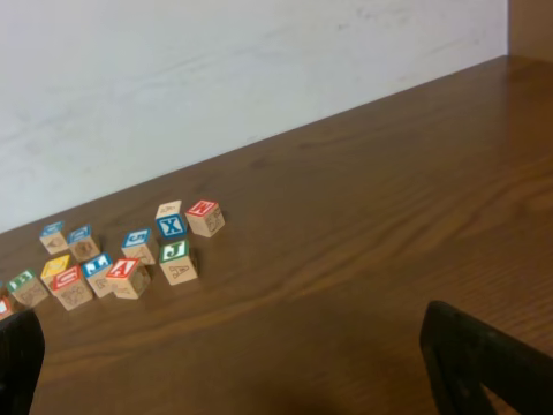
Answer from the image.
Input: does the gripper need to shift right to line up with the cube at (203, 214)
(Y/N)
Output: N.
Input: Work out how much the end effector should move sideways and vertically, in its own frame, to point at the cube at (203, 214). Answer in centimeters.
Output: Left 2.6 cm / down 11.4 cm.
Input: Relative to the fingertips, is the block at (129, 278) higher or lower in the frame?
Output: Higher.
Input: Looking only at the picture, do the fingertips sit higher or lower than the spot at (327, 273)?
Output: Lower.
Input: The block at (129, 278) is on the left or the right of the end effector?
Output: Left.
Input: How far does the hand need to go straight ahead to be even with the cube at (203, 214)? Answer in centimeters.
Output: About 30.9 cm.
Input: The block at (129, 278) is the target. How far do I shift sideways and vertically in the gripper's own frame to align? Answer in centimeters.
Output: Left 9.6 cm / down 14.8 cm.
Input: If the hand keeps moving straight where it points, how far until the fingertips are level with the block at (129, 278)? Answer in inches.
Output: About 9.2 in.
